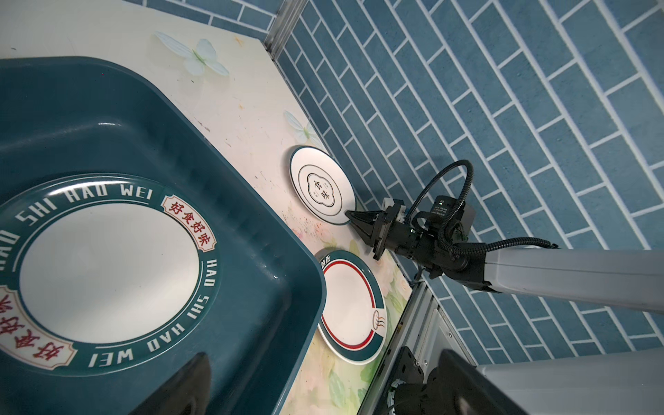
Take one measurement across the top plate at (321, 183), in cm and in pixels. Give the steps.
Real size ≈ 18.3 cm
Opposite edges: (297, 149), (347, 222)
Size in the image = √((347 - 297)² + (222 - 149)²) = 88 px
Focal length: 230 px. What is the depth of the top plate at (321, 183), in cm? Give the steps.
Distance from the camera = focal length · real size / size in the image = 230 · 18.3 / 88 = 47.8 cm
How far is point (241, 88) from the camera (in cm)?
46.8
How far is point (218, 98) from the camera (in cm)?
41.7
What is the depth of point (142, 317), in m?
0.22
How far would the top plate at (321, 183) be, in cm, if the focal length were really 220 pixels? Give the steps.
Distance from the camera = focal length · real size / size in the image = 220 · 18.3 / 88 = 45.8 cm
